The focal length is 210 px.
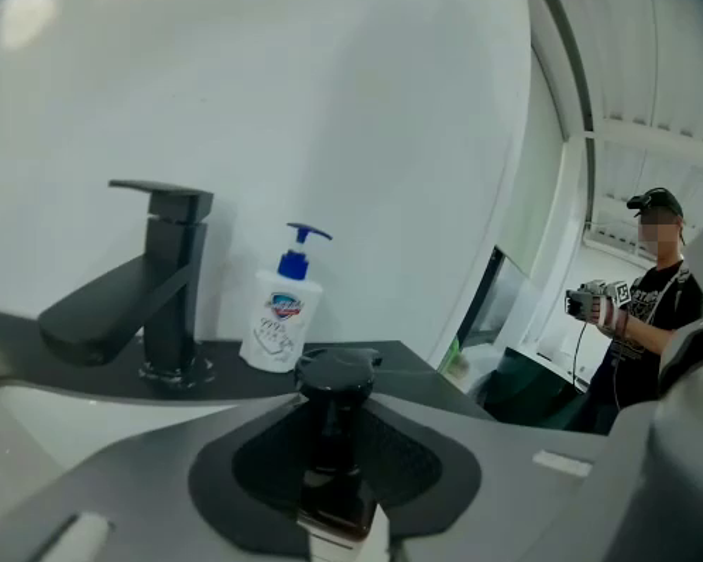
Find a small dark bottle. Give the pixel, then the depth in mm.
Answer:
(338, 449), 92 mm

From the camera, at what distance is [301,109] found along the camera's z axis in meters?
0.21

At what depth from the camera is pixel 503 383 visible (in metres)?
1.11

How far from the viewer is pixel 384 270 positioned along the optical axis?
371mm

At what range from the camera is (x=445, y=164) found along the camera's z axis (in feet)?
1.21

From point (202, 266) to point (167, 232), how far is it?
9.6 centimetres

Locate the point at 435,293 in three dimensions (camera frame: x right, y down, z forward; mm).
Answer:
(196, 27, 484)

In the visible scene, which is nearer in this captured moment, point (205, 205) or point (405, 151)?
point (205, 205)

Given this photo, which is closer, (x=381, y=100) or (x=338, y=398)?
(x=338, y=398)

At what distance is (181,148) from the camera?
165 mm

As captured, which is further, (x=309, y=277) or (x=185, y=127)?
(x=309, y=277)

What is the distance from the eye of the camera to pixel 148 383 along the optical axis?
14.3 centimetres

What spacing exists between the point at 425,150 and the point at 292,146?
0.23 meters

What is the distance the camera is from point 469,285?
0.57 meters

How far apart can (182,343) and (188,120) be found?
0.23m

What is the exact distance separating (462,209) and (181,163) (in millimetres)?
501

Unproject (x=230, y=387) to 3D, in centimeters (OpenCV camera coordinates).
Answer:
(-12.7, 11.3, 19.0)

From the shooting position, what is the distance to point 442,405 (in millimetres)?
278
